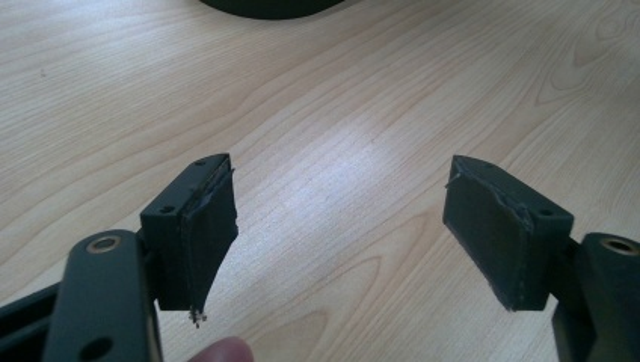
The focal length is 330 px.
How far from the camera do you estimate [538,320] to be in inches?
6.54

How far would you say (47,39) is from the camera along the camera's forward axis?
20.4 cm

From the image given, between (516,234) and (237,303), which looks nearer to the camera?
(516,234)

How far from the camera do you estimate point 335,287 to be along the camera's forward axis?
0.522 ft

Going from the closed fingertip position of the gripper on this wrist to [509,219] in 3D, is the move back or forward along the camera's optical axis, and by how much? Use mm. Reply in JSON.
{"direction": "back", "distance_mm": 27}

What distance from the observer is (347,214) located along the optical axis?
178 millimetres

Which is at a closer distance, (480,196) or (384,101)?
(480,196)

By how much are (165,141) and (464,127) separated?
0.189 metres

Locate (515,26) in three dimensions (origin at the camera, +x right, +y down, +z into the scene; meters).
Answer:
(0.174, -0.138, 0.289)

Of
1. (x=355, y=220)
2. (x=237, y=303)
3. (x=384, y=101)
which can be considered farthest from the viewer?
(x=384, y=101)

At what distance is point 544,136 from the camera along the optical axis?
229 millimetres

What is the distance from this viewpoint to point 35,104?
18.2 centimetres

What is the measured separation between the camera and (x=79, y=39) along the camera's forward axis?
0.682ft

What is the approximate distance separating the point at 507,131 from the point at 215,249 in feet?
0.708

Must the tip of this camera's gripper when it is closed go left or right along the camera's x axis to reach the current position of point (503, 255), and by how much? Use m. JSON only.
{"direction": "right", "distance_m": 0.042}

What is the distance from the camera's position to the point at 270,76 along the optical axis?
0.713 ft

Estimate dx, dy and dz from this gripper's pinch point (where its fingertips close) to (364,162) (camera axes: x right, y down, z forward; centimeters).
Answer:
(2.2, -0.7, 8.8)

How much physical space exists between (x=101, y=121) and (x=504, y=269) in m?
0.205

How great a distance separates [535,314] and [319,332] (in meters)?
0.113

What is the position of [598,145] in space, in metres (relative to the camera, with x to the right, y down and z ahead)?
(0.199, -0.026, 0.233)

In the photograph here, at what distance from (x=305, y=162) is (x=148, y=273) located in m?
0.128

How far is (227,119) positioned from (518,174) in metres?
0.186

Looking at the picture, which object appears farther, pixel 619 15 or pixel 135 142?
pixel 619 15

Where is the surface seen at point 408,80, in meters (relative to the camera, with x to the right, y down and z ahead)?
(0.063, -0.072, 0.235)

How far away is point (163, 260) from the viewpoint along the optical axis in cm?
7.3

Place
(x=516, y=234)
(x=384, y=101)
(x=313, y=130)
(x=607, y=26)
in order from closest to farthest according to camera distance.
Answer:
(x=516, y=234) < (x=313, y=130) < (x=384, y=101) < (x=607, y=26)

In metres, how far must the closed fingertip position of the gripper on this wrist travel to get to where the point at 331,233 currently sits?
0.072
